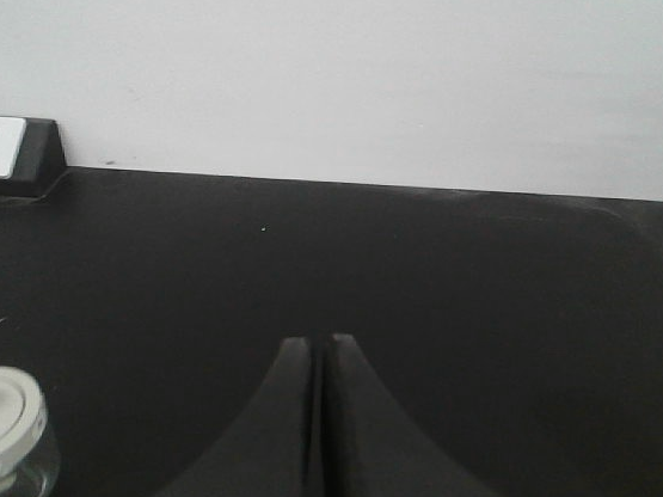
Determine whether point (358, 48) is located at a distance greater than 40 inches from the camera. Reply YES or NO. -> NO.
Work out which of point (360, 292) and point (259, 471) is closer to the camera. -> point (259, 471)
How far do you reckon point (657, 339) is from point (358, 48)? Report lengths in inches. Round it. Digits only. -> 18
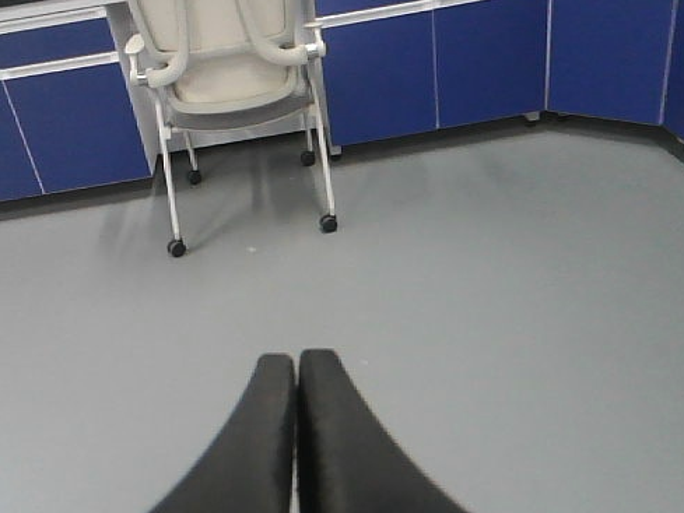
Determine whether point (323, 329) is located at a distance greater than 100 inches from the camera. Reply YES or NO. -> NO.
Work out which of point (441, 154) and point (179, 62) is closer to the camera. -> point (179, 62)
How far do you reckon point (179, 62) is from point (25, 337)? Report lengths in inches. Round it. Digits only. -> 33
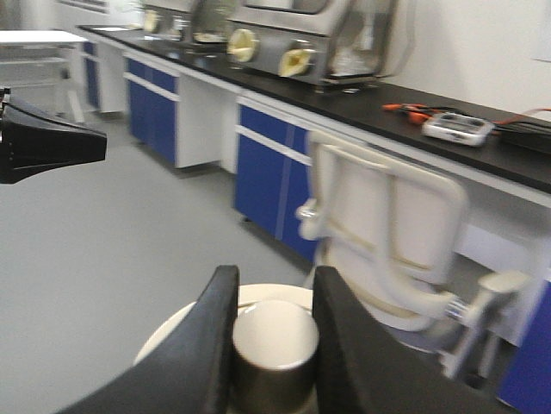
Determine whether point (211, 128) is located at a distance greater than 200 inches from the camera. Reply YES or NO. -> NO.
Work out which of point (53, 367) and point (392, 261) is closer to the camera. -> point (392, 261)
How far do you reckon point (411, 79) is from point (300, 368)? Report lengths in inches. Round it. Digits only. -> 83
